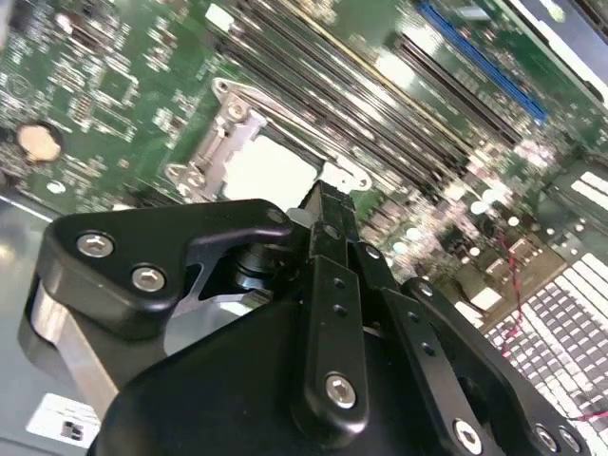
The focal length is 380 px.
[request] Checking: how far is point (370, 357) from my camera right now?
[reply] 0.086 meters
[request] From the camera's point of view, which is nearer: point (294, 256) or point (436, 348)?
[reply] Point (436, 348)
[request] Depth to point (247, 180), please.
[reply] 0.213 meters
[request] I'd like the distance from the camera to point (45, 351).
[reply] 0.078 meters
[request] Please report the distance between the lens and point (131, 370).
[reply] 0.065 meters
